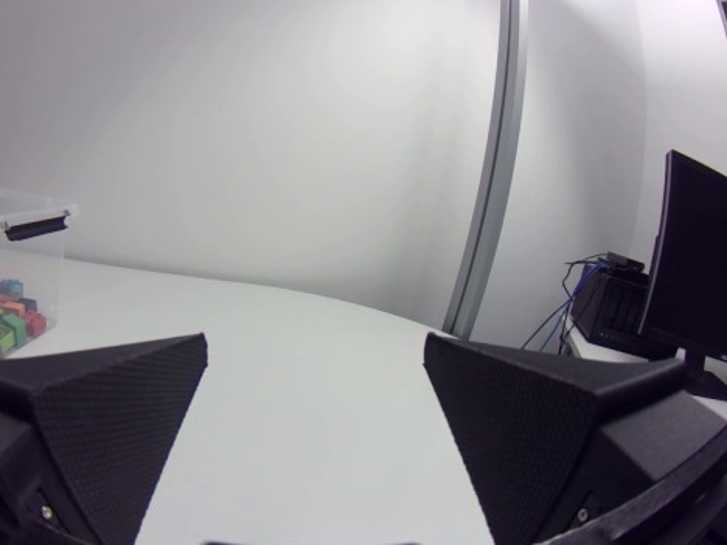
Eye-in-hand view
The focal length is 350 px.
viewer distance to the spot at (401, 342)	64.1 cm
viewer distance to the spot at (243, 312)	60.4 cm
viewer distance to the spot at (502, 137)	65.7 cm
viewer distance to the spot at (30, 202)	33.3 cm
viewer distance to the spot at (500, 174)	67.0 cm
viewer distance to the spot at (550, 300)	121.8 cm
